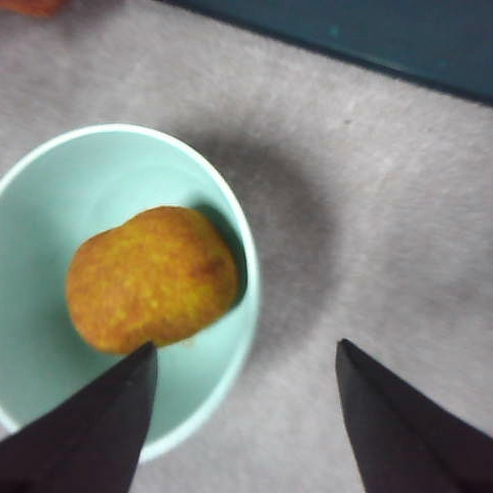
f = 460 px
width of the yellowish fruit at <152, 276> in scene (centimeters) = 7
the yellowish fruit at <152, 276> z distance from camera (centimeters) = 17
